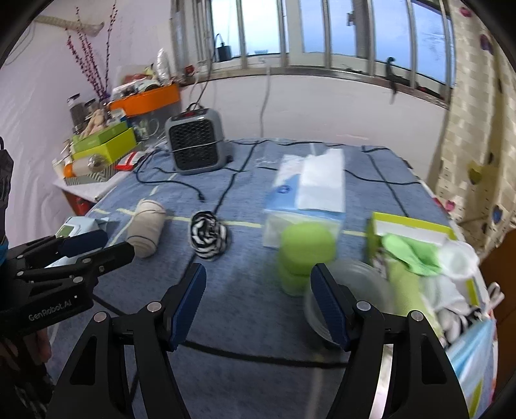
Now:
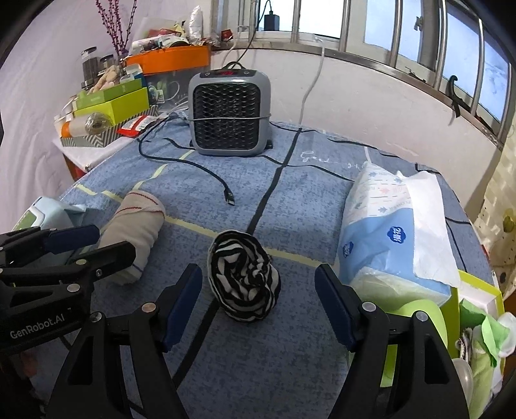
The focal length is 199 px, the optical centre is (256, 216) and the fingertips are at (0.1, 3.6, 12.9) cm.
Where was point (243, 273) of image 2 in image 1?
[206, 232]
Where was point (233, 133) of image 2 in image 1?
[200, 156]
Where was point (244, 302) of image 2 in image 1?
[206, 245]
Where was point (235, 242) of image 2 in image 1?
[201, 216]
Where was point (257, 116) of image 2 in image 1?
[214, 141]
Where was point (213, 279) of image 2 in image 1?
[191, 240]
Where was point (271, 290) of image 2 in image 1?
[220, 236]
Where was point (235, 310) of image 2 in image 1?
[202, 251]
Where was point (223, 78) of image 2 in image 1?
[186, 119]
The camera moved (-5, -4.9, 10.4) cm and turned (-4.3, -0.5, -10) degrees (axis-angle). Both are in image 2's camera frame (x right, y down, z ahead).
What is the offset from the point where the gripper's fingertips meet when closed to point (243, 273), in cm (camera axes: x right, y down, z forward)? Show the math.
In image 1: (206, 232)
Lens distortion: small
Corrected for the turn = (206, 232) rotated by (4.3, 0.5, 10) degrees = (207, 208)
Shift in y = 208 - 273 = -65 px
Pixels from centre = 208 - 216 = -8 px
Depth = (focal length * move down - pixels from centre * move ahead) / shift = (199 * (-4.9) - (-8) * 10.4) / (-65) = (-975.1 - (-83.2)) / (-65) = -891.9 / (-65) = 13.7 cm
Right of the camera ≈ -0.9 cm
Down from the camera ≈ 4.1 cm
From the fingertips = (right, down, depth) - fingertips = (-0.9, 4.1, 13.7) - (0.1, 3.6, 12.9) = (-1.0, 0.5, 0.8) cm
Would the fingertips close on that exact spot? maybe
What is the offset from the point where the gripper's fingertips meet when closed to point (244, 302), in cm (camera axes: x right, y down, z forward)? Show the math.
In image 1: (206, 245)
Lens distortion: small
Corrected for the turn = (206, 245) rotated by (4.3, 0.5, 10) degrees = (205, 221)
Shift in y = 221 - 302 = -81 px
Pixels from centre = 221 - 216 = 5 px
Depth = (focal length * move down - pixels from centre * move ahead) / shift = (199 * (-4.9) - 5 * 10.4) / (-81) = (-975.1 - 52) / (-81) = -1027.1 / (-81) = 12.7 cm
Right of the camera ≈ -0.8 cm
Down from the camera ≈ 5.9 cm
From the fingertips = (right, down, depth) - fingertips = (-0.8, 5.9, 12.7) - (0.1, 3.6, 12.9) = (-0.9, 2.3, -0.2) cm
Would the fingertips close on that exact spot? no
